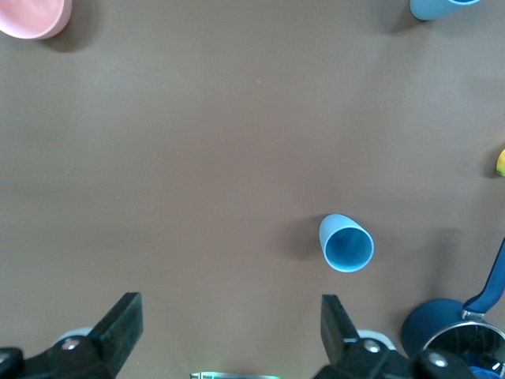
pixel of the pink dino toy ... no pink dino toy visible
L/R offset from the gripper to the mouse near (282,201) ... can't see any mouse
